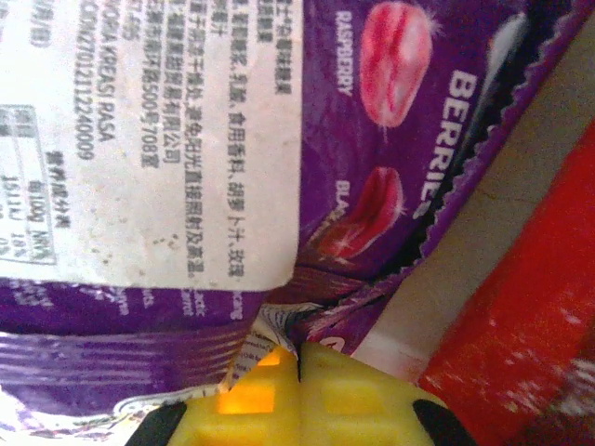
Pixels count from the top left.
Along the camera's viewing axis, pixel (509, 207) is 0.081 meters out.
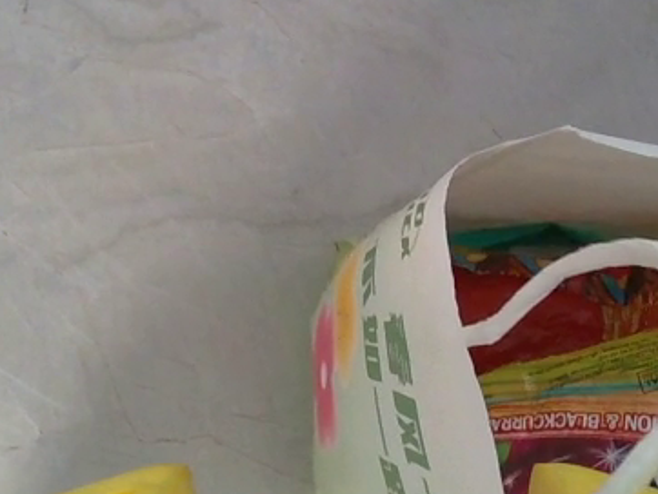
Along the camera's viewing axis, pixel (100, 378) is 0.369 meters out.
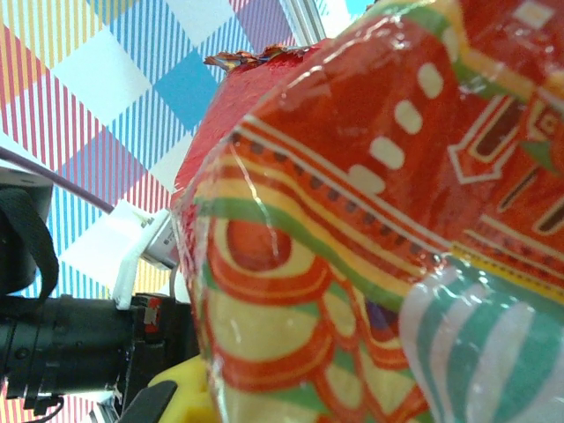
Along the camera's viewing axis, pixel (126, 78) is 0.460 meters out.
